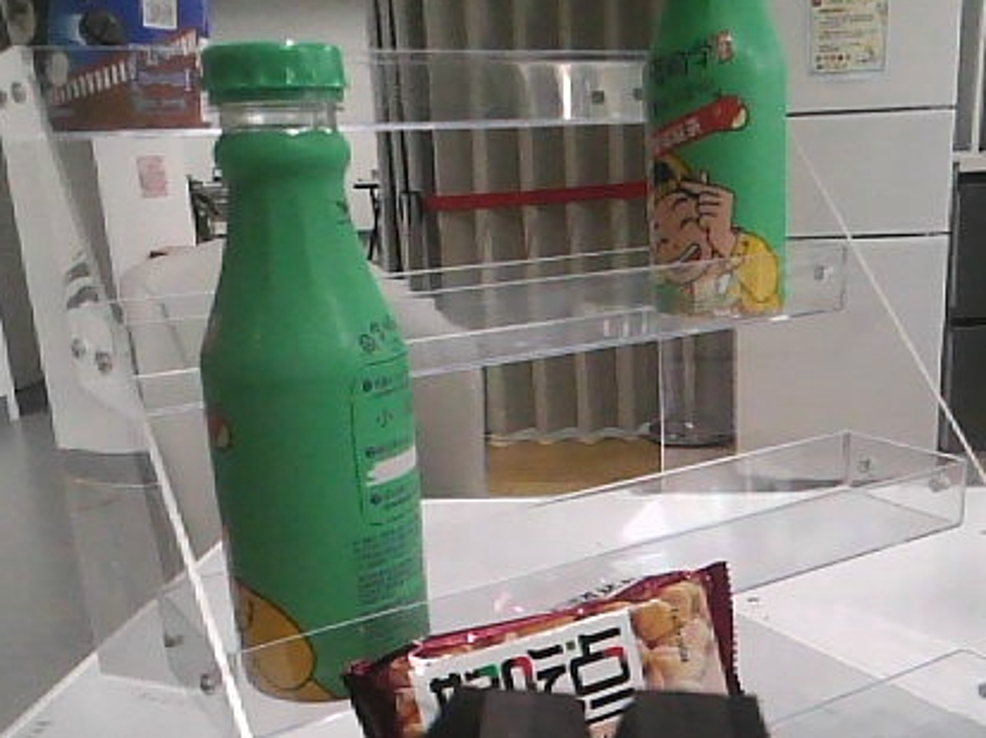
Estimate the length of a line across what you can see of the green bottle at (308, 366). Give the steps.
Actual span ≈ 6.1 cm
Edges: (204, 380), (403, 355)
Span in the image = √((403 − 204)² + (380 − 355)²) = 201 px
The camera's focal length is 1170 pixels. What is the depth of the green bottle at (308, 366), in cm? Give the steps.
Depth = focal length × actual span ÷ span in the image = 1170 × 6.1 ÷ 201 = 35.5 cm
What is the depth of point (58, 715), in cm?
61.1
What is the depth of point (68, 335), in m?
0.472
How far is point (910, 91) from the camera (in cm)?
325.3
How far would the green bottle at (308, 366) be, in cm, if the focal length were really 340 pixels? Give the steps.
Depth = focal length × actual span ÷ span in the image = 340 × 6.1 ÷ 201 = 10.3 cm
